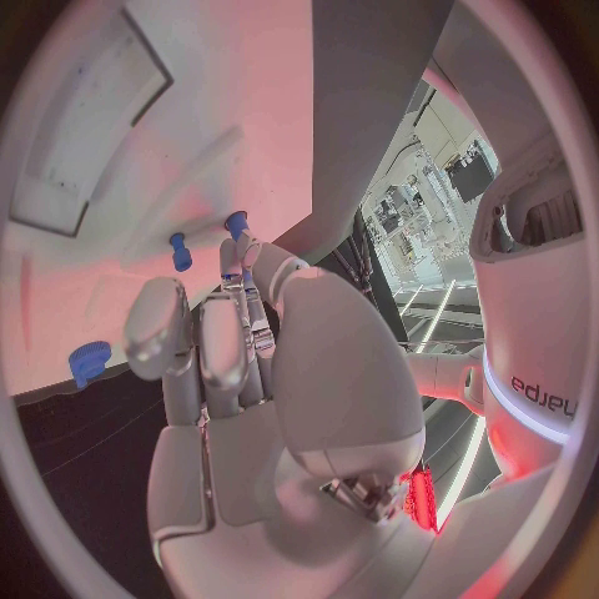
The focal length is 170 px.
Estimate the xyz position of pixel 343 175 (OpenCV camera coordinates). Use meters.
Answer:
(0.064, -0.125, 0.186)

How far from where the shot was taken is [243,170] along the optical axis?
9.8 cm

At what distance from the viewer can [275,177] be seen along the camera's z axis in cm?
12.4

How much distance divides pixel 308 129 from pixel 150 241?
12.6 cm

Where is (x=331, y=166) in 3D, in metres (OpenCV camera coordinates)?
(0.040, -0.113, 0.156)

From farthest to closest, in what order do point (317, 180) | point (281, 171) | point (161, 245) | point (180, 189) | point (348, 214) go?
point (348, 214)
point (317, 180)
point (281, 171)
point (161, 245)
point (180, 189)

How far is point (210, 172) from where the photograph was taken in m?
0.082

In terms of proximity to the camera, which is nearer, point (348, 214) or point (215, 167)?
point (215, 167)

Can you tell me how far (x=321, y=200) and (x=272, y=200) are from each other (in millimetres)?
91

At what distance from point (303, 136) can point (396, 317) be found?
4.615ft

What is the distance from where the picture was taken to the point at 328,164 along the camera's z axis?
0.490ft

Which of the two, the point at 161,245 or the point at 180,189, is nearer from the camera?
the point at 180,189

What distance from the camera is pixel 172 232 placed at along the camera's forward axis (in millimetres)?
95

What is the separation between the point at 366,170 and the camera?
203mm

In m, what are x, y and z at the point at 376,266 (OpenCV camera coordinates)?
(0.657, -0.207, 1.230)

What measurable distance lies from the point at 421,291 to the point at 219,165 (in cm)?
463.1

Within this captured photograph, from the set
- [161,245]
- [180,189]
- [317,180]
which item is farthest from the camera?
[317,180]

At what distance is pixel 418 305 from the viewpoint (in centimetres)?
346.2

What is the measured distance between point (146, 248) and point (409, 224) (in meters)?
3.623

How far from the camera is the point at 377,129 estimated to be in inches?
5.25

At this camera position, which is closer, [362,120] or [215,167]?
[215,167]

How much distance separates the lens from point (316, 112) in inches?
3.46

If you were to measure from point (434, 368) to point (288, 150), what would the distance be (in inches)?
18.22
